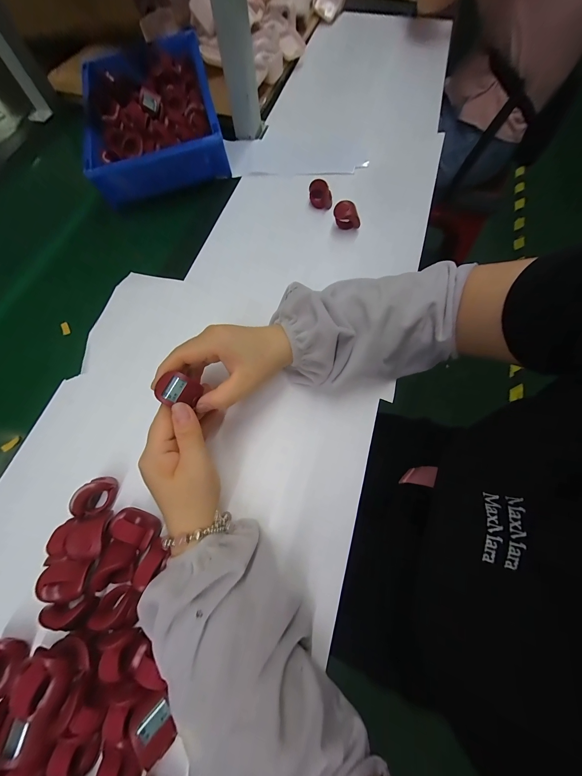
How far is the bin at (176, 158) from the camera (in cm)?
50.8
